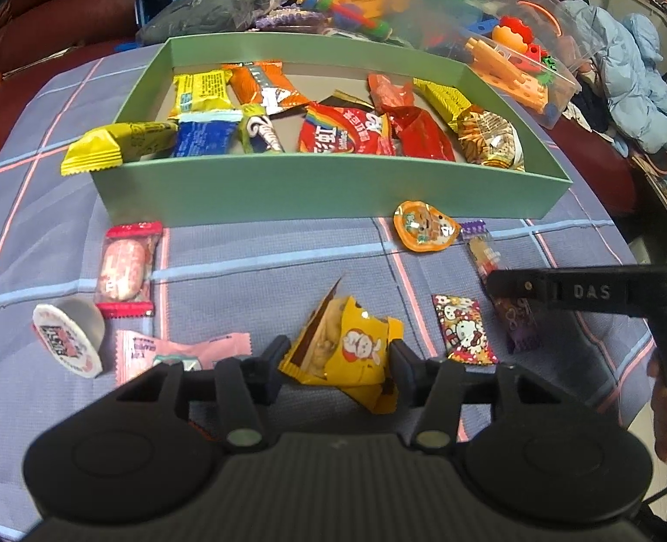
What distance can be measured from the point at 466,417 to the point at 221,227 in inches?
7.55

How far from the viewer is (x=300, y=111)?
0.284 m

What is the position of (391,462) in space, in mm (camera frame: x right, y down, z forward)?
(11, 36, 53)

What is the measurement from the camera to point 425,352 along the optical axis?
182mm

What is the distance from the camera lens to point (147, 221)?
18.2 centimetres

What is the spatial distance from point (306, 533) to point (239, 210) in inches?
7.29

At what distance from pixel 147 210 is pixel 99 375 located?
0.103 meters

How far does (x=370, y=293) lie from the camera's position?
197mm

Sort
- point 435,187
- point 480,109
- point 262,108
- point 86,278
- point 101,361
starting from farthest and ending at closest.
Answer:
point 480,109, point 262,108, point 435,187, point 86,278, point 101,361

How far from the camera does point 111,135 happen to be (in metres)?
0.121

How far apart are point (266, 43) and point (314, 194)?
0.235 m

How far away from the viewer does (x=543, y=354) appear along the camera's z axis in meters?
0.195

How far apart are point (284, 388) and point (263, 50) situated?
343 mm

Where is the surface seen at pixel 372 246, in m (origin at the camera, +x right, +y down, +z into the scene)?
(0.026, -0.017, 0.216)

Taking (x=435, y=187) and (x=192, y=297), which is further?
(x=435, y=187)

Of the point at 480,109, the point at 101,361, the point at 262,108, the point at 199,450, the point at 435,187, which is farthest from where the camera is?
the point at 480,109

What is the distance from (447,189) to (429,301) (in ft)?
0.266

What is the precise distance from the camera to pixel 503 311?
7.80 inches

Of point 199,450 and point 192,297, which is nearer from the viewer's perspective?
point 199,450

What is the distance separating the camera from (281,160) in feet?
0.550

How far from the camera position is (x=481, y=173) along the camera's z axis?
0.205 m

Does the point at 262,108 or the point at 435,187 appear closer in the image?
the point at 435,187

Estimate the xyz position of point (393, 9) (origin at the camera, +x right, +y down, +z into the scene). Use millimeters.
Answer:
(130, -580, 532)
